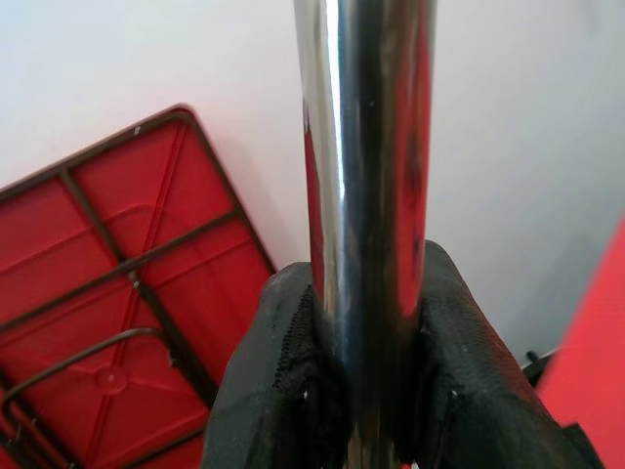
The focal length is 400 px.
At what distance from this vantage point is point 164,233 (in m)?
0.796

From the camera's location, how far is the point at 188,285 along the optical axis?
0.830m

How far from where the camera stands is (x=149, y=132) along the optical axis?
74.4 centimetres

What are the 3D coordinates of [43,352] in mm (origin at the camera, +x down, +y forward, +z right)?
(257, 825, -558)

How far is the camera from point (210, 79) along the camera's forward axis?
780 mm

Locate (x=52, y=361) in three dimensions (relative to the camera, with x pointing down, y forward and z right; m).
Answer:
(0.277, 0.831, -0.544)

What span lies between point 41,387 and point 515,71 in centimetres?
122.1

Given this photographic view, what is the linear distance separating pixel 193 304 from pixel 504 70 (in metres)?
0.837

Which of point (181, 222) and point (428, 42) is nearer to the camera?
point (428, 42)

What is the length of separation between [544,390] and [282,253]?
0.654m

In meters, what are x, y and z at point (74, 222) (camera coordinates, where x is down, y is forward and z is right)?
(-0.013, 0.773, -0.462)

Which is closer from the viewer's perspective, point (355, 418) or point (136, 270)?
point (355, 418)

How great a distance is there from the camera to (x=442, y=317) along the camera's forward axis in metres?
0.066

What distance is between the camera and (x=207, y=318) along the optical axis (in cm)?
85.2

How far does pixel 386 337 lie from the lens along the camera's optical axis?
6.1 cm

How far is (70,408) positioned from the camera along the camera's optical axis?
858 millimetres

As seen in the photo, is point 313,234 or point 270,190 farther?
point 270,190

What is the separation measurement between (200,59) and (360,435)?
82.6 centimetres

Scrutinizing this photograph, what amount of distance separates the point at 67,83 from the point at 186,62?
22.6cm

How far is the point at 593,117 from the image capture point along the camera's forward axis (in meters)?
0.921

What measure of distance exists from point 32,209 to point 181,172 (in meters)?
0.290
